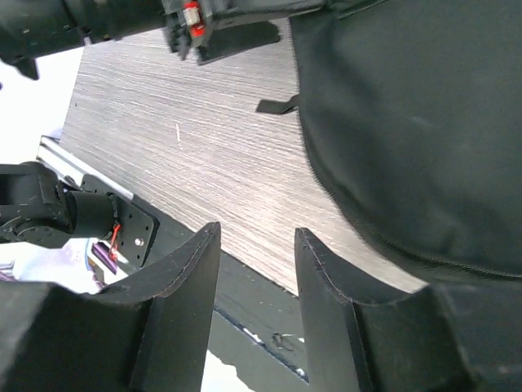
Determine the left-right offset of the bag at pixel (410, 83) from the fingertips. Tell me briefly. From here, 9.5 centimeters right.
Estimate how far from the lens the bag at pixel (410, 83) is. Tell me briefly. That's 19.8 centimeters.
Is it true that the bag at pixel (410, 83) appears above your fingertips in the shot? Yes.
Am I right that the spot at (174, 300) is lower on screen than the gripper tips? Yes.
